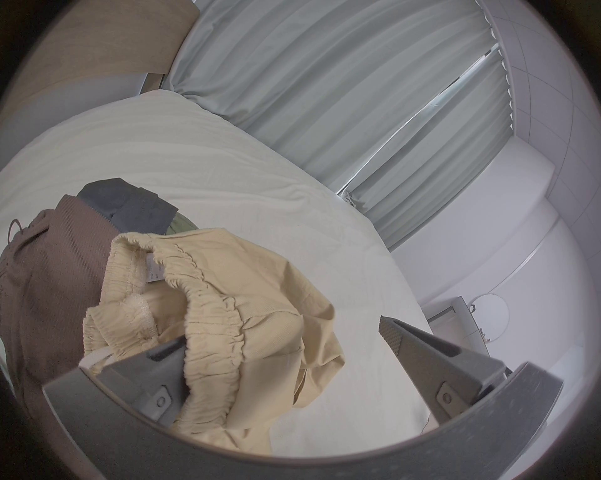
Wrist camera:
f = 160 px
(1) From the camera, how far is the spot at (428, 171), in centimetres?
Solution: I'd say 125.4 cm.
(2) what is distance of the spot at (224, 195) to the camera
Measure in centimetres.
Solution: The spot at (224, 195) sits about 35.0 cm away.
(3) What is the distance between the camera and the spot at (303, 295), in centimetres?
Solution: The camera is 22.6 cm from the spot at (303, 295).
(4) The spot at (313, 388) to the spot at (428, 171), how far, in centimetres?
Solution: Estimated: 186.7 cm.
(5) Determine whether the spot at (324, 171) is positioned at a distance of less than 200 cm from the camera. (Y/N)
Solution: Y
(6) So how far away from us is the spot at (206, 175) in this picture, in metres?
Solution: The camera is 0.348 m from the spot at (206, 175).
